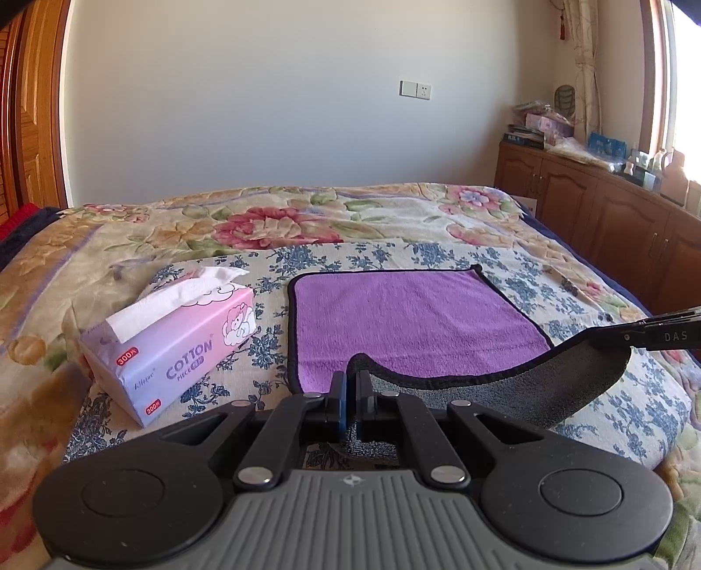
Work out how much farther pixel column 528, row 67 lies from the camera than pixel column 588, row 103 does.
Pixel column 528, row 67 sits 24.2 cm further back.
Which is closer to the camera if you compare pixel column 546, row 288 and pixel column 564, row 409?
Closer: pixel column 564, row 409
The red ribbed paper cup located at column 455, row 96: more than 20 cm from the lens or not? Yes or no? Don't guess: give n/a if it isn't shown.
n/a
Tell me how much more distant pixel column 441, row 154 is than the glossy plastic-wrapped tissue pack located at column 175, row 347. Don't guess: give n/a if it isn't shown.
It's 137.1 cm farther away.
